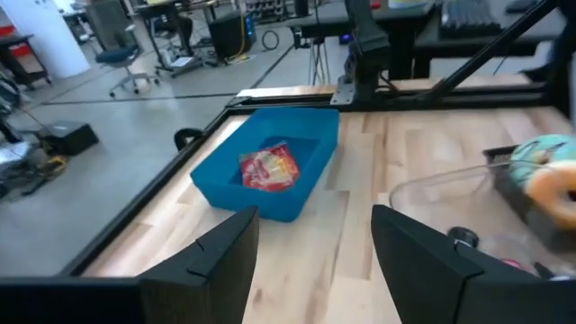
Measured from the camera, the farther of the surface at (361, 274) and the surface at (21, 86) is the surface at (21, 86).
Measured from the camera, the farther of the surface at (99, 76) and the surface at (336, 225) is the surface at (99, 76).
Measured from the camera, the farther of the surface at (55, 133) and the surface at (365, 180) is the surface at (55, 133).
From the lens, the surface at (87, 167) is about 2.5 meters away.
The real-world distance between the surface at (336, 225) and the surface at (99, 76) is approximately 5.9 meters.
